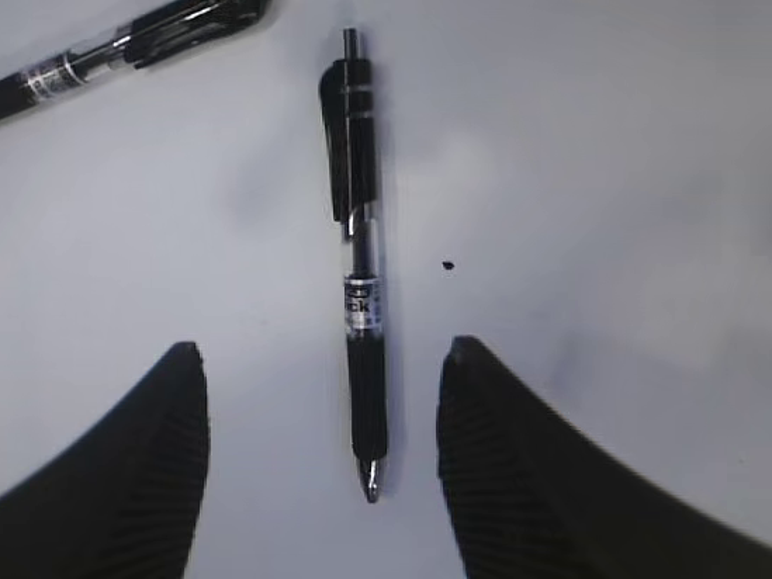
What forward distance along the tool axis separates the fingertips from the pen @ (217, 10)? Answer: Roughly 0.115 m.
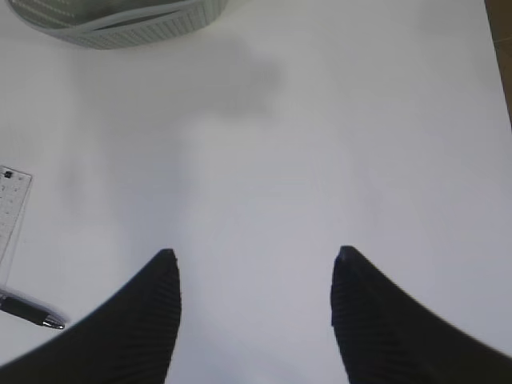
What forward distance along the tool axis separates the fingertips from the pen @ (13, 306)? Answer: Roughly 0.163 m.
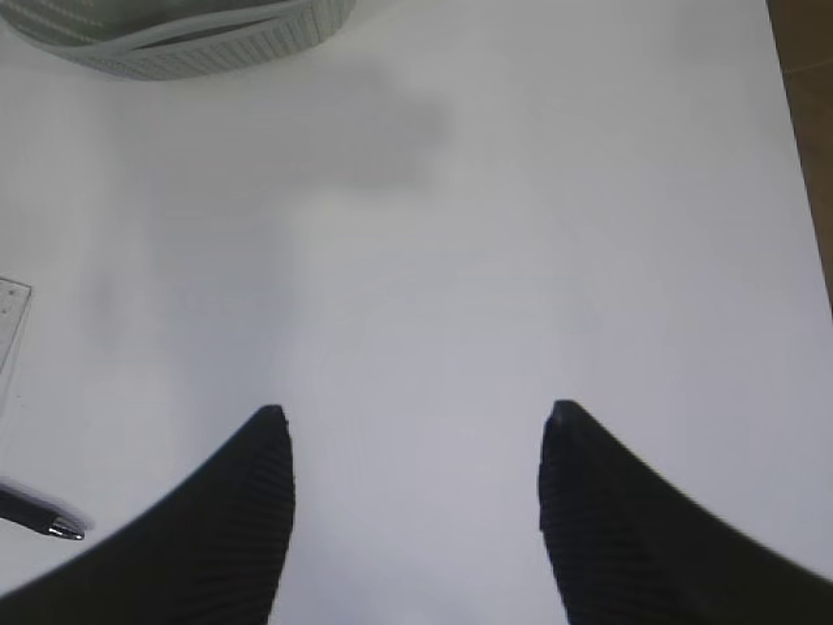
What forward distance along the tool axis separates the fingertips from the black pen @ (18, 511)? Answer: Roughly 0.157 m.
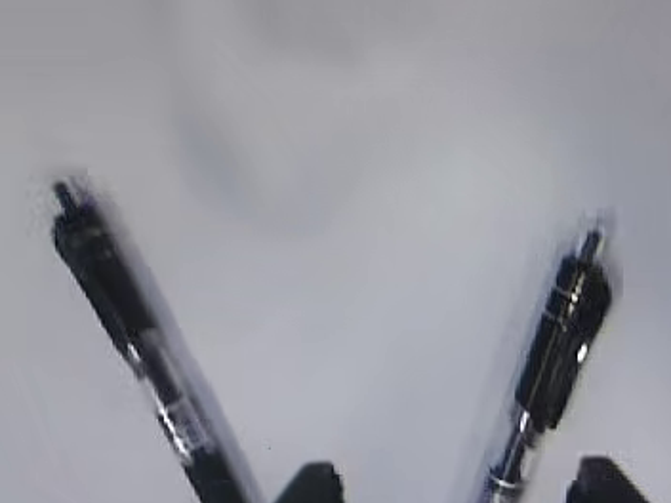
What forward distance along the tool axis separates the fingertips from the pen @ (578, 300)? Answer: Roughly 0.120 m.
